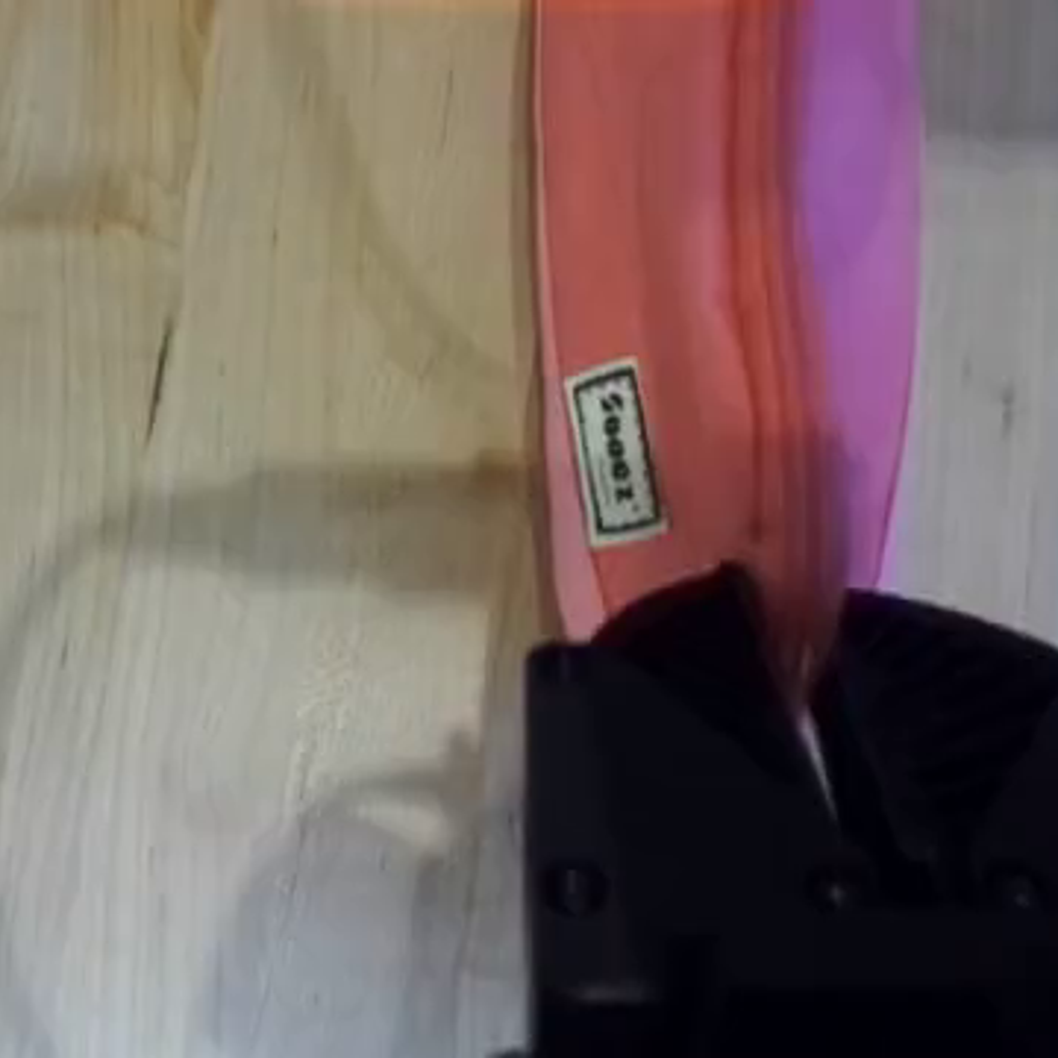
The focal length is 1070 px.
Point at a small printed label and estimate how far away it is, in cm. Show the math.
Location: (606, 401)
Opposite edges: (596, 368), (629, 538)
Size in pixels = √((629 - 596)² + (538 - 368)²) = 173 px
Actual size ≈ 3.6 cm
Depth = focal length × actual size / size in pixels = 1070 × 3.6 / 173 = 22.3 cm
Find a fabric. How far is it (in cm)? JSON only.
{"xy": [730, 121], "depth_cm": 19.3}
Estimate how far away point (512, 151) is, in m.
0.270
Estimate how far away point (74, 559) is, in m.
0.256
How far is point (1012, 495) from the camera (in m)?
0.266
